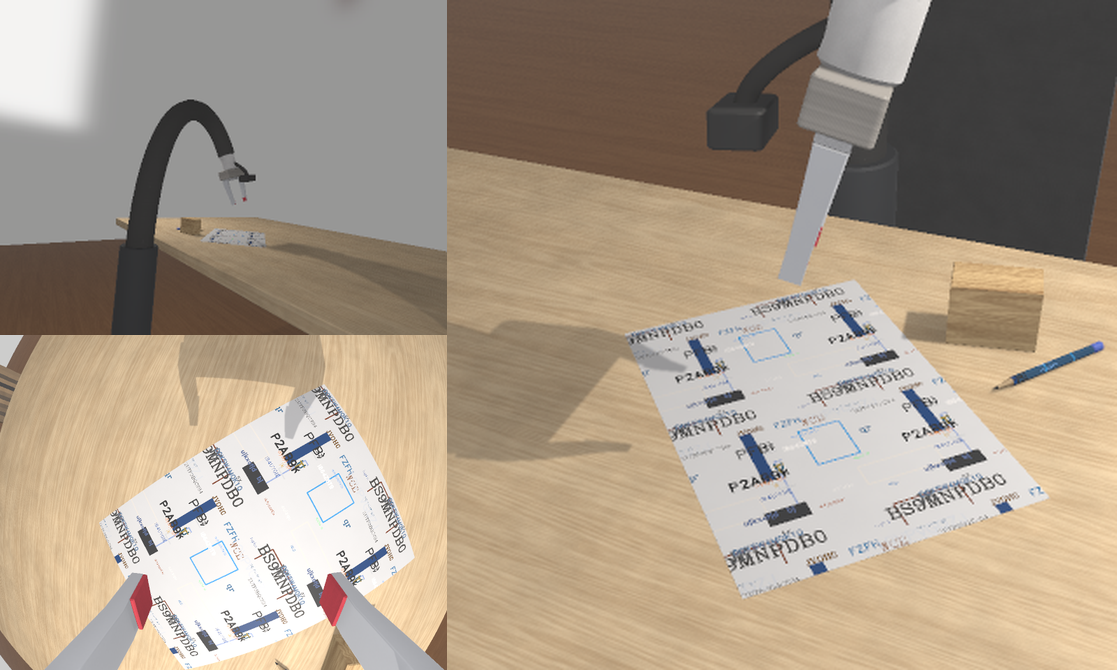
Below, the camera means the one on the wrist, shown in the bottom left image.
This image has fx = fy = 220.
Query: If we only count the gripper's forward direction, how far is the sheet of paper at [260, 531] from the fingertips?
Options: 77 millimetres | 180 millimetres | 117 millimetres
Result: 117 millimetres
Query: gripper has to go left to reach the sheet of paper at [260, 531]?
Options: No | Yes
Result: No
